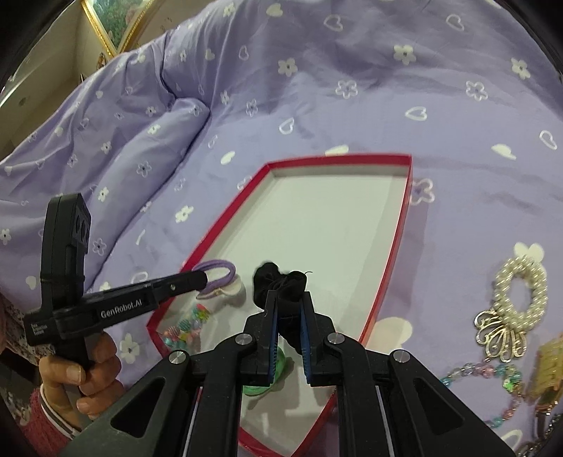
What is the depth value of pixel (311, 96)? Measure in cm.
About 35.0 cm.
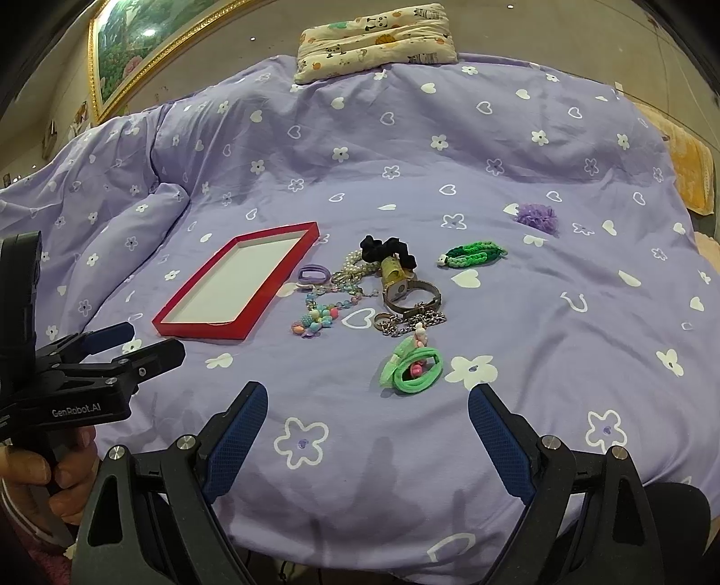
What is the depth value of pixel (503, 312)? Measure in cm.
About 26.1 cm.
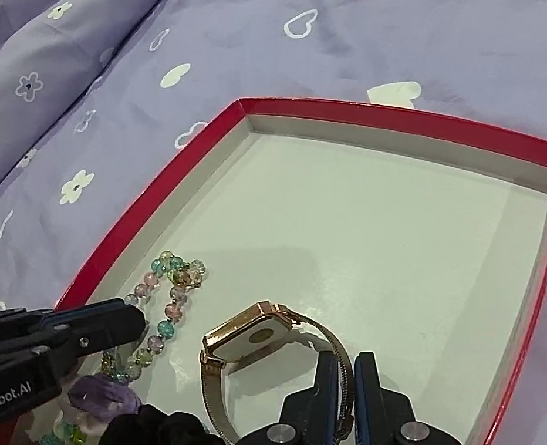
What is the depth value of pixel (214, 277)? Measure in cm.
About 18.3 cm.
